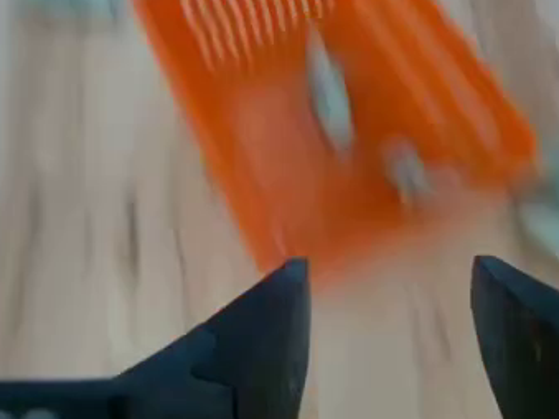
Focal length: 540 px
pixel (297, 121) z-depth: 263 millimetres
3D distance between pixel (297, 121) and pixel (81, 195): 108 millimetres
pixel (388, 282) / pixel (538, 274) distance: 67 millimetres
viewer distance to pixel (81, 195): 266 millimetres
foreground pick, pixel (538, 274) vs pixel (521, 51): pixel (538, 274)
